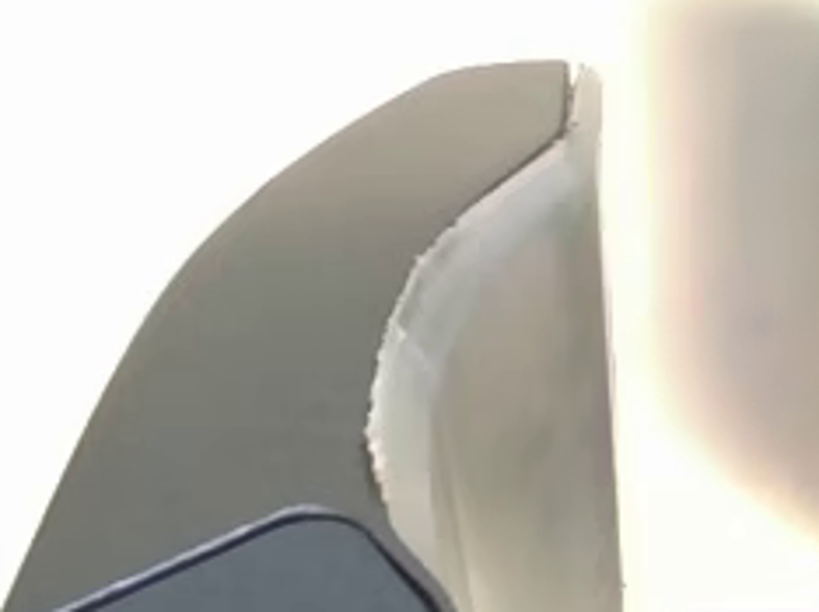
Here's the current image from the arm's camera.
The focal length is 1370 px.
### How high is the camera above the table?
17.8 cm

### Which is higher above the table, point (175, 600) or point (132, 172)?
point (175, 600)

